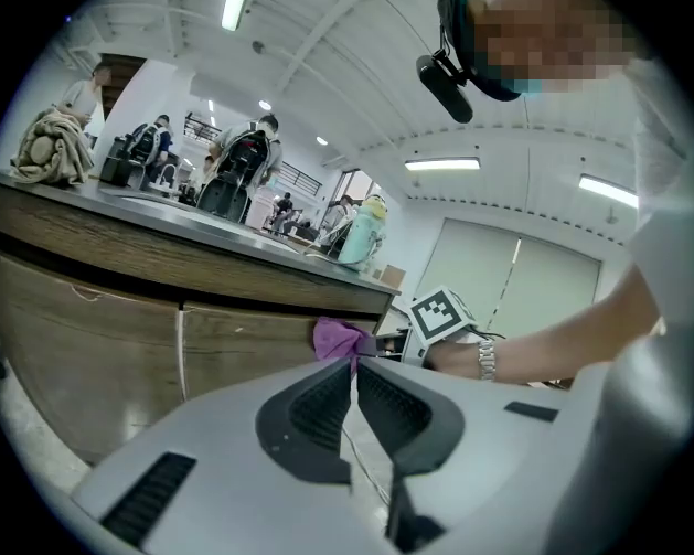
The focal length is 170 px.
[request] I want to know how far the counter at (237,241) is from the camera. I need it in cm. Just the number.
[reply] 16.5
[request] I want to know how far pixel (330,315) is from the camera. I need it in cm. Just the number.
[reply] 29.4
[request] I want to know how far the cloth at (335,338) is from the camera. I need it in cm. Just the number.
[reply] 27.6
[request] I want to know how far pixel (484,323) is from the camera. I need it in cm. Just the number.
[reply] 259.9
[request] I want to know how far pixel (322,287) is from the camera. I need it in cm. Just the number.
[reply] 25.4
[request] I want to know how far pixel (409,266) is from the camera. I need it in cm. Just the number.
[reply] 382.9
